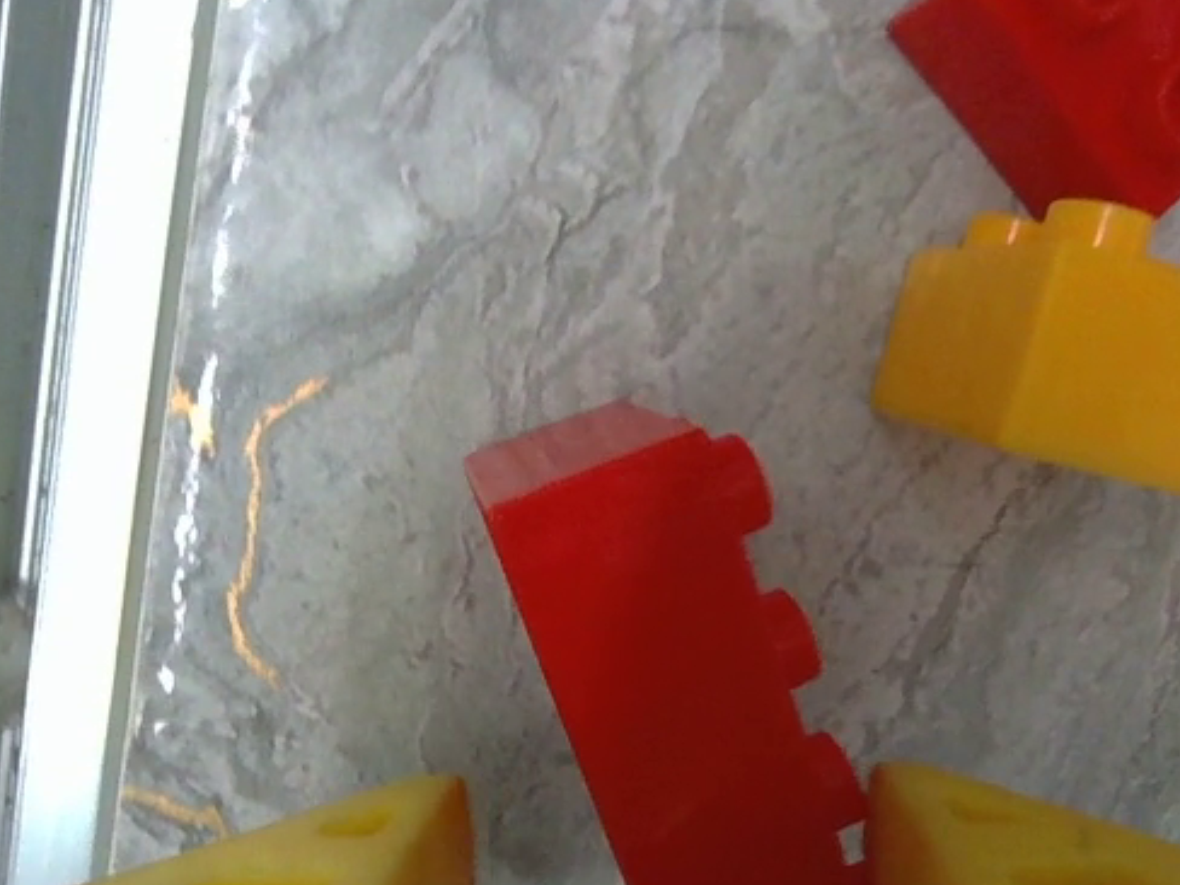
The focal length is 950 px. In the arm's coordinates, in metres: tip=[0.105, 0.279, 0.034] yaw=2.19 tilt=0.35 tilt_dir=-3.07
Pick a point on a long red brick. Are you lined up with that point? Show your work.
Long red brick: pixel (658, 675)
Where the gripper would land: (671, 815)
Error right in the picture ≈ -0.003 m
Error up in the picture ≈ 0.018 m
Picture right, in the arm's axes = (cos(yaw), sin(yaw)) = (cos(2.19), sin(2.19)) = (-0.580, 0.814)
Picture up, in the arm's axes = (-sin(yaw), cos(yaw)) = (-0.814, -0.580)
Move = error right * picture right + error up * picture up = -0.003 * (-0.580, 0.814) + 0.018 * (-0.814, -0.580) = (-0.013, -0.013) m
Target = tip + move = (0.105, 0.279) + (-0.013, -0.013) = (0.092, 0.266) m
Length of the move = sqrt((-0.013)^2 + (-0.013)^2) = 0.018 m
Lined up (within 0.02 m)? 0.018 < 0.02, so yes
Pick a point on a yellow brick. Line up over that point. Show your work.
Yellow brick: pixel (1108, 349)
Where the gripper would land: (671, 815)
Error right in the picture ≈ 0.039 m
Error up in the picture ≈ 0.045 m
Picture right, in the arm's axes = (cos(yaw), sin(yaw)) = (cos(2.19), sin(2.19)) = (-0.580, 0.814)
Picture up, in the arm's axes = (-sin(yaw), cos(yaw)) = (-0.814, -0.580)
Move = error right * picture right + error up * picture up = 0.039 * (-0.580, 0.814) + 0.045 * (-0.814, -0.580) = (-0.059, 0.006) m
Target = tip + move = (0.105, 0.279) + (-0.059, 0.006) = (0.046, 0.285) m
Length of the move = sqrt((-0.059)^2 + 0.006^2) = 0.059 m
Already lined up (within 0.02 m)? 0.059 >= 0.02, so no
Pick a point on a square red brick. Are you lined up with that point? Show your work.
Square red brick: pixel (1130, 22)
Where the gripper would land: (671, 815)
Error right in the picture ≈ 0.045 m
Error up in the picture ≈ 0.076 m
Picture right, in the arm's axes = (cos(yaw), sin(yaw)) = (cos(2.19), sin(2.19)) = (-0.580, 0.814)
Picture up, in the arm's axes = (-sin(yaw), cos(yaw)) = (-0.814, -0.580)
Move = error right * picture right + error up * picture up = 0.045 * (-0.580, 0.814) + 0.076 * (-0.814, -0.580) = (-0.088, -0.007) m
Target = tip + move = (0.105, 0.279) + (-0.088, -0.007) = (0.017, 0.272) m
Length of the move = sqrt((-0.088)^2 + (-0.007)^2) = 0.088 m
Lined up (within 0.02 m)? 0.088 >= 0.02, so no
